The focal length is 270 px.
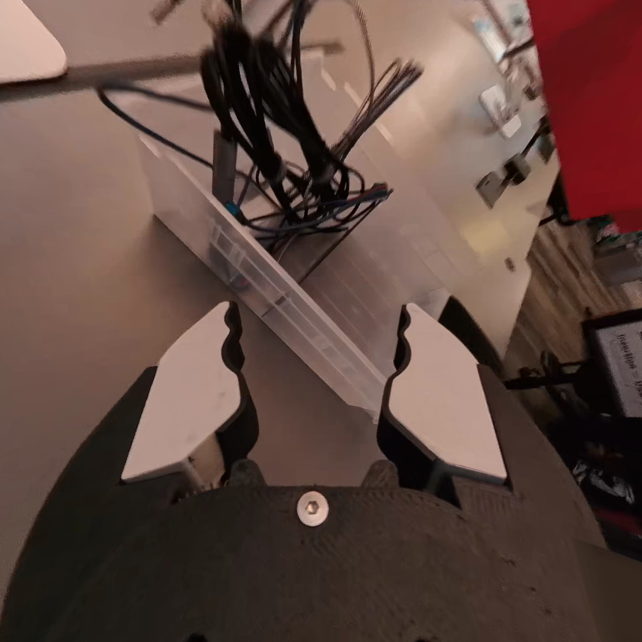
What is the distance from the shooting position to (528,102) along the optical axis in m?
1.120

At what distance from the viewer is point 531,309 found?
2.148m

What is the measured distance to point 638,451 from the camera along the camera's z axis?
1340 mm

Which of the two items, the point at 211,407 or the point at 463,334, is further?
the point at 463,334

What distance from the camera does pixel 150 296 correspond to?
222mm

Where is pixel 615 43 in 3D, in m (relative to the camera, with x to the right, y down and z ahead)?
(0.183, -0.172, 0.167)

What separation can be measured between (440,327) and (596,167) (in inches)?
9.08

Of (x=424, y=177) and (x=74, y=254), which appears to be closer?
(x=74, y=254)

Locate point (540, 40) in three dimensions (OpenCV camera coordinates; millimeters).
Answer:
(158, -202, 194)

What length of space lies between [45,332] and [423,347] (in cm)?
24.1

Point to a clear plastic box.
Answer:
[278, 288]

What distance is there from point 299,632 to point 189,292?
0.240m

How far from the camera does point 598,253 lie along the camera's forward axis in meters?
3.330

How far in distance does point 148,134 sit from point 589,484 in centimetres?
240.8

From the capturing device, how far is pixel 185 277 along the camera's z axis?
0.240 meters

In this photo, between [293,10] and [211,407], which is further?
[293,10]

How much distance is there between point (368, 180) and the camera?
11.69 inches

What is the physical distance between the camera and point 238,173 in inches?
11.62
